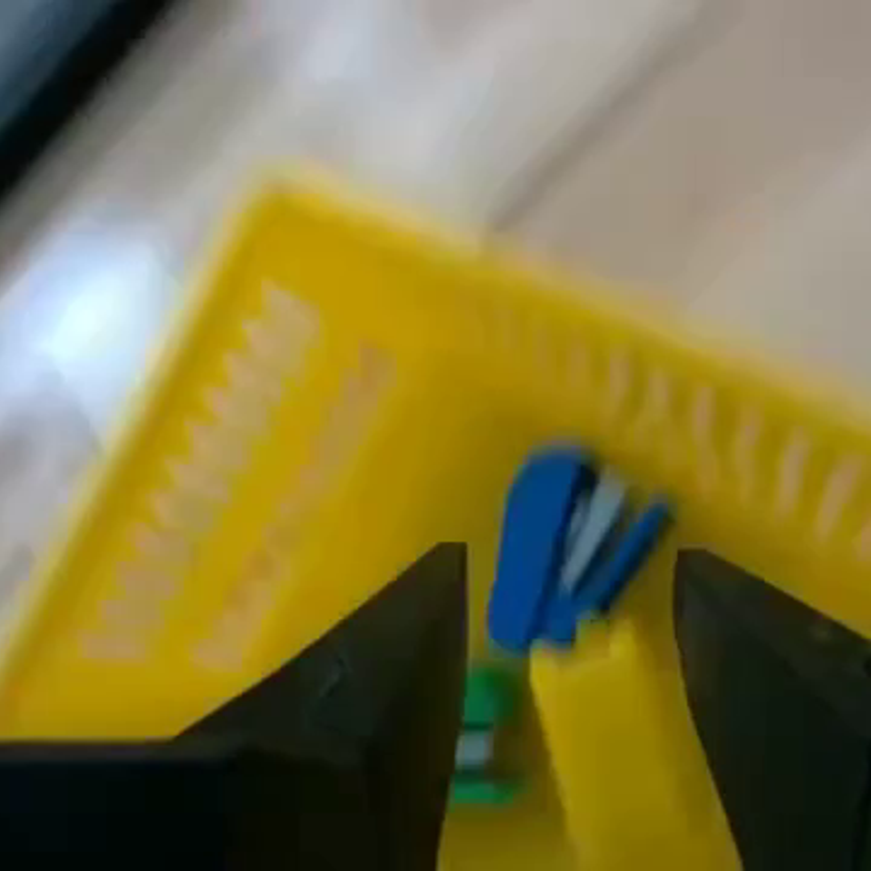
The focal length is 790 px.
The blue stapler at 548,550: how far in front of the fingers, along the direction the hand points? 3.3 centimetres
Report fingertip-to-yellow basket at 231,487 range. 8.8 centimetres
